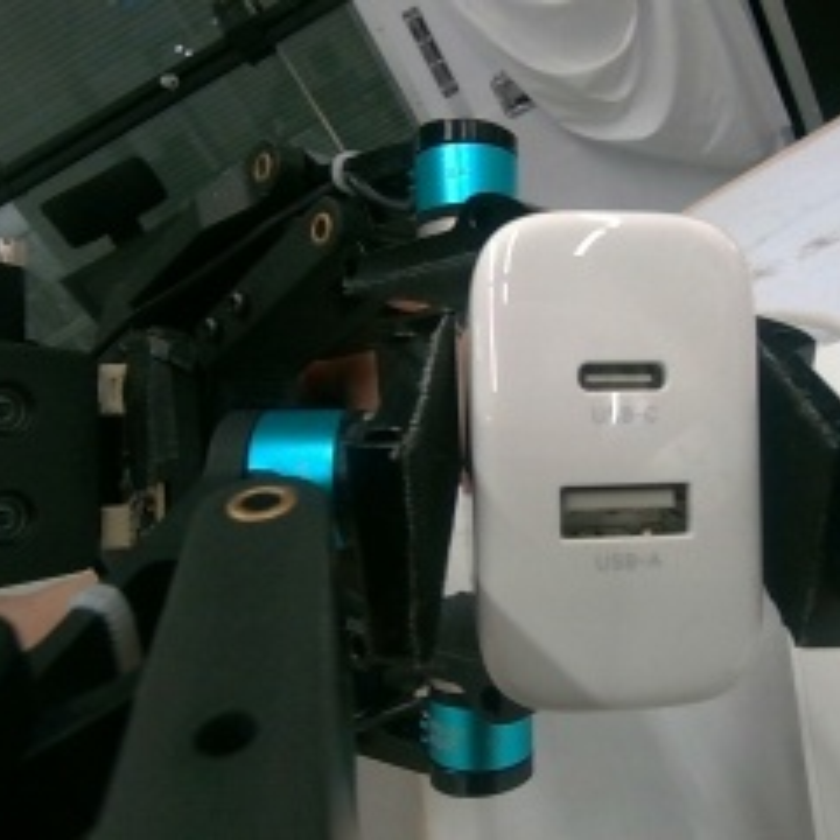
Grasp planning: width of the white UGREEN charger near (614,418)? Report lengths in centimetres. Approx. 3.3 centimetres
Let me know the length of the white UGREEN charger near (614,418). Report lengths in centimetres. Approx. 5.6 centimetres
